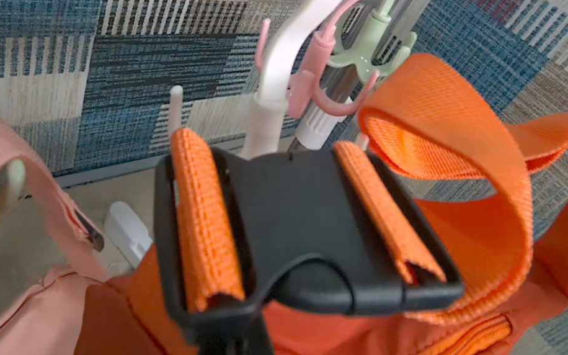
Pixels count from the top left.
Seen from the camera, pixel column 54, row 35 lies at a depth of 18.7 in.
The range from the camera to pixel column 72, row 53 is 20.1 in.
Judging by eye, pixel column 261, row 304 is 3.1 in from the camera.
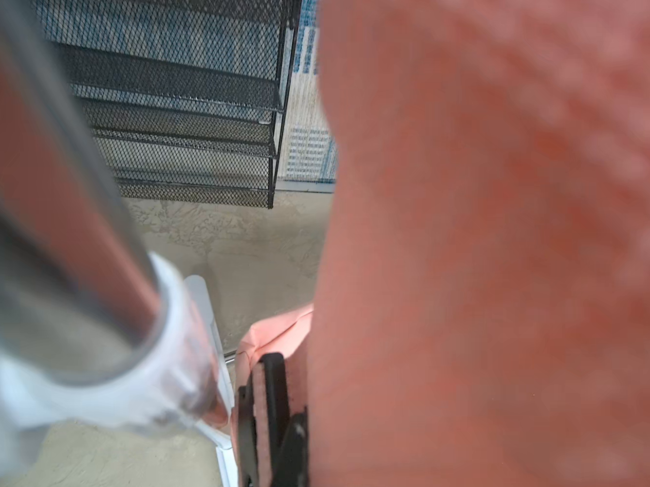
Seen from the camera, pixel column 208, row 245 lies at a depth of 20.0 in.
The range from the camera to pixel column 225, row 131 is 18.9 in.
Judging by eye, pixel column 177, row 454 is 14.5 in from the camera.
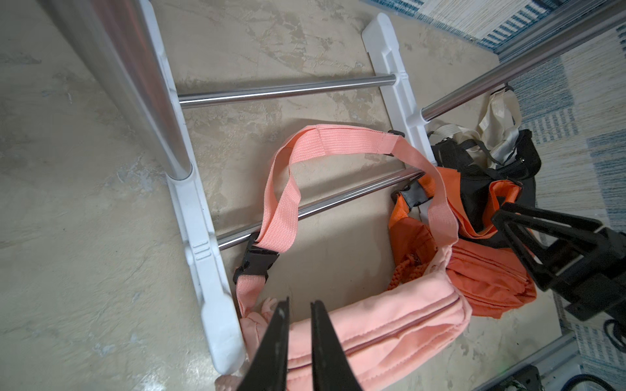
Seen from the camera, pixel column 290, row 159 lies at a depth of 11.4 in.
The range from the camera to pixel column 345, row 317 is 8.9 in.
Judging by eye, pixel column 98, row 146 is 9.3 in from the camera.
